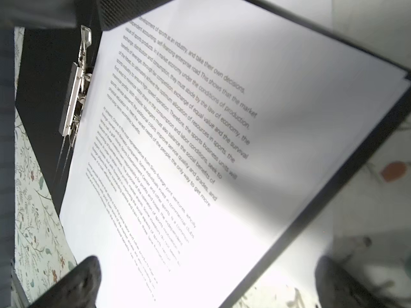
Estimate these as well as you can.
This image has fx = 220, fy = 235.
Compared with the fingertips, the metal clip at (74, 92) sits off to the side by 13.9 centimeters to the left.
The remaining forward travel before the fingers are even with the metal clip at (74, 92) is 16.8 centimeters.
